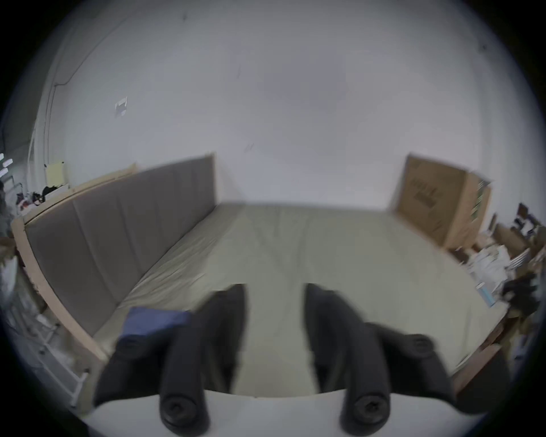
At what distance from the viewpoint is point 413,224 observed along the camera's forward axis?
0.890 metres

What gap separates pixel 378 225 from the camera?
98.3 cm

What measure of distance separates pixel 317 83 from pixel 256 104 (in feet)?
1.491

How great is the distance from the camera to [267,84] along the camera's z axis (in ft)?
2.813

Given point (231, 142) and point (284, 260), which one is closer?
point (284, 260)

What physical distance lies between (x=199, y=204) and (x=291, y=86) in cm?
99.8

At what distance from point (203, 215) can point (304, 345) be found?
0.921m

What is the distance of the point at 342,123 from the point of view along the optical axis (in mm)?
939

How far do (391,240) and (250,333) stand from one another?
2.896 ft

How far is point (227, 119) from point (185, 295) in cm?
109.2

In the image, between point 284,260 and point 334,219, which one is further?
point 334,219

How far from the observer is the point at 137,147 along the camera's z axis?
1036 millimetres

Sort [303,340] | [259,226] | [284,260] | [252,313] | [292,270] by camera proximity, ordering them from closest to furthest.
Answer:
1. [303,340]
2. [252,313]
3. [292,270]
4. [284,260]
5. [259,226]

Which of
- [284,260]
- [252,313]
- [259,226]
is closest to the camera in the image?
[252,313]

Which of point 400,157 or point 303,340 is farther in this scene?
point 400,157

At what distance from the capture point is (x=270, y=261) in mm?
613

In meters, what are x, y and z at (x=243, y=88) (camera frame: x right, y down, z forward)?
(-0.206, -0.908, 0.875)

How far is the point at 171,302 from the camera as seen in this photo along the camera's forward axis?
385mm

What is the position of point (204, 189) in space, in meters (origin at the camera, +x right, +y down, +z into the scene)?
(-0.444, -0.191, 0.973)

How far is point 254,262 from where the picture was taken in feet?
1.975

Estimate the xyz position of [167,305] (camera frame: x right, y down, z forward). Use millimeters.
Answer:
(-314, 257, 372)

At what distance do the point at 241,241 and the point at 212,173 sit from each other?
24.47 inches

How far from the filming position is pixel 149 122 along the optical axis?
948 millimetres
